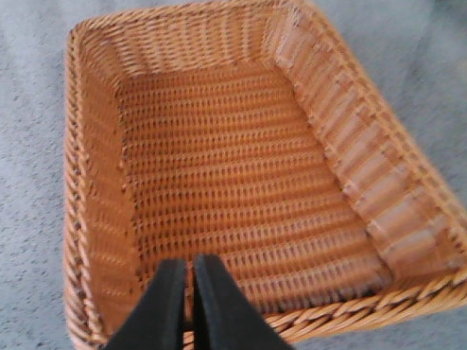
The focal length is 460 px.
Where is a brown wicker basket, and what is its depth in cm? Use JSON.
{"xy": [230, 133], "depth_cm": 41.3}
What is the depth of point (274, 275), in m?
0.319
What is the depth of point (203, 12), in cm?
45.7
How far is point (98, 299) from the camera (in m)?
0.263
